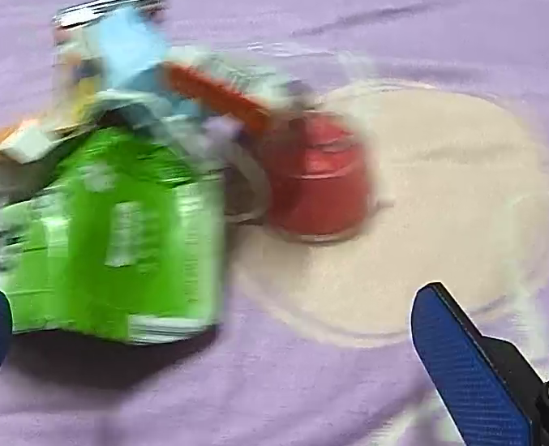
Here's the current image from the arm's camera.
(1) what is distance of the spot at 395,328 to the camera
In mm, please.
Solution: Maybe 166mm.
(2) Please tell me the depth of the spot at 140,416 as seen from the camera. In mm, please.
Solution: Maybe 153mm.
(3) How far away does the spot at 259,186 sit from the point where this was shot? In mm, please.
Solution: About 191mm from the camera.
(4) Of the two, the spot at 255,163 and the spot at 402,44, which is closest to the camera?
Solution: Going with the spot at 255,163.
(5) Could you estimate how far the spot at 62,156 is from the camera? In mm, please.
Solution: 162mm.
